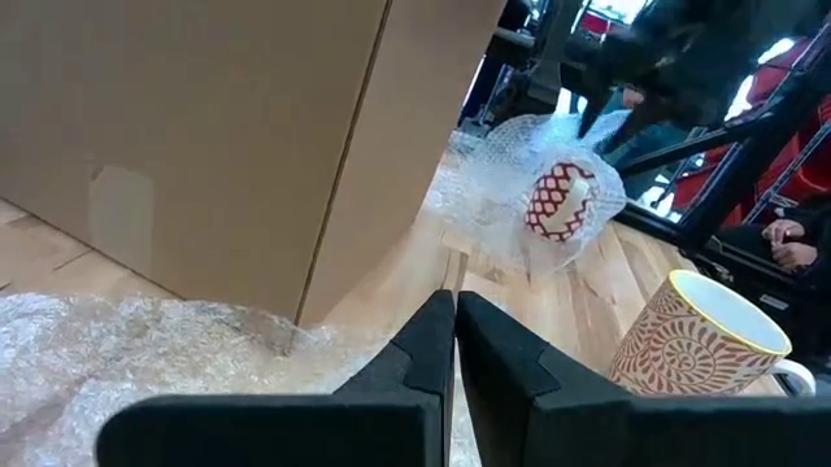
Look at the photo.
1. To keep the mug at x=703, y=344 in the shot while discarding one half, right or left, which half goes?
left
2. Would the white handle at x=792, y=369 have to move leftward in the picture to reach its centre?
yes
